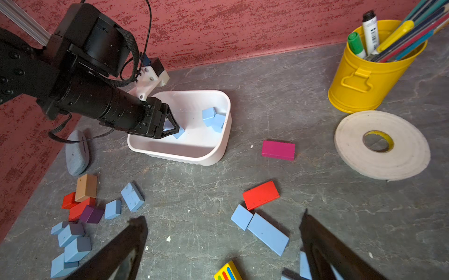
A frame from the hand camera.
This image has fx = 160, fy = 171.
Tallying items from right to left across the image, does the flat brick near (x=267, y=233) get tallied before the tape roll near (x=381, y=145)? no
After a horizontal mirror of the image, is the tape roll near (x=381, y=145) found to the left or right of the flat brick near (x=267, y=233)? left
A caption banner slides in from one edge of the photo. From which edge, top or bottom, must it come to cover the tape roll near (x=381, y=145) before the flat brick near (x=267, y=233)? top
